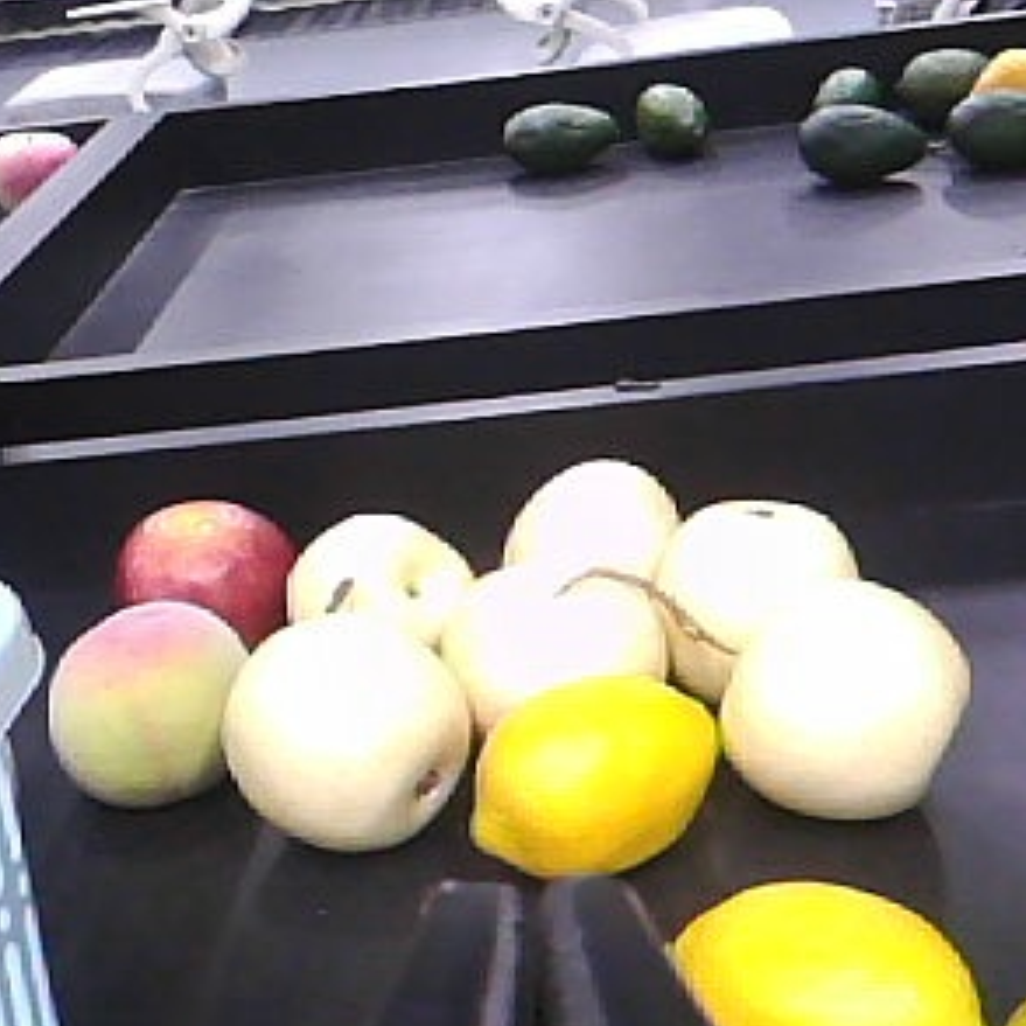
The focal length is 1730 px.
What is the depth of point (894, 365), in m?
0.792
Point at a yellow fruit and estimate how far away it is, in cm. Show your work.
Pixel: (600, 765)
Edge pixels: (477, 777), (709, 777)
Size in pixels = 709 - 477 = 232 px
True size ≈ 7.7 cm
Distance from the camera = focal length · true size / size in pixels = 1730 · 7.7 / 232 = 57.4 cm
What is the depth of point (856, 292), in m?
0.883
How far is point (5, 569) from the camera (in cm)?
84.4
